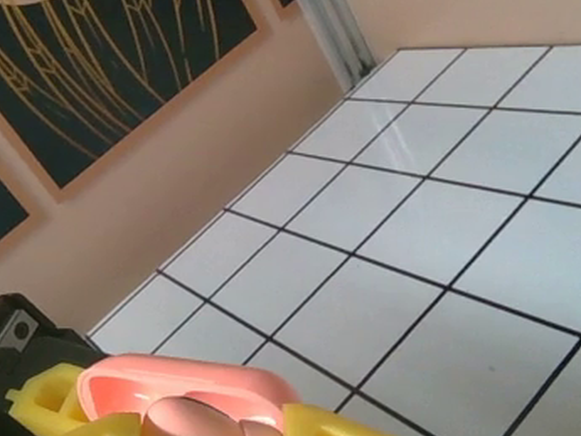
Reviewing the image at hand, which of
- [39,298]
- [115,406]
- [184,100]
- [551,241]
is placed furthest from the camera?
[184,100]

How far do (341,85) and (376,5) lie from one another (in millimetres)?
121

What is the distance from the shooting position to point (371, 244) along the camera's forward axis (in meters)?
0.57

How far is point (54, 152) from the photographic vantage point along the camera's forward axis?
683 mm

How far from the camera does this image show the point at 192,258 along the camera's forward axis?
0.68 metres

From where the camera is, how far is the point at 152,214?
0.76 metres

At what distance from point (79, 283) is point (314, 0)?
44.5 centimetres

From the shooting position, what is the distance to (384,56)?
863mm

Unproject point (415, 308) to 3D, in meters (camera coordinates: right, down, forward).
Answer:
(0.086, 0.064, 0.490)

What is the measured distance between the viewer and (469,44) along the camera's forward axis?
2.468 ft

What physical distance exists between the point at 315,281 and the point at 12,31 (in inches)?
15.41

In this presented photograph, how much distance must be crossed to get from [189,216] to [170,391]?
0.65 meters

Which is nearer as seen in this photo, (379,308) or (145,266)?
(379,308)

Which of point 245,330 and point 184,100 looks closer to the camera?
point 245,330

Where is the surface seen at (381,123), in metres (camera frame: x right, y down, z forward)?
(0.093, -0.099, 0.713)

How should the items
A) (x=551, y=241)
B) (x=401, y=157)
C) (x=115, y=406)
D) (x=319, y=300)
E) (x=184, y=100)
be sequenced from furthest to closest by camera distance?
(x=184, y=100), (x=401, y=157), (x=319, y=300), (x=551, y=241), (x=115, y=406)

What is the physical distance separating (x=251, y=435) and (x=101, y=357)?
0.11 metres

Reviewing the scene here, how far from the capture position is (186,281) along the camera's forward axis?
25.70 inches

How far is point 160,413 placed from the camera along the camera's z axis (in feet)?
0.28

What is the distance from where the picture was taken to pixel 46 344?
0.638 feet

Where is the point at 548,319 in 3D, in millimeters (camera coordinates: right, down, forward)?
(156, 62, 434)

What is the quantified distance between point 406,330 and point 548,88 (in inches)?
11.26

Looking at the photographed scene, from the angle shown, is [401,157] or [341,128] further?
[341,128]
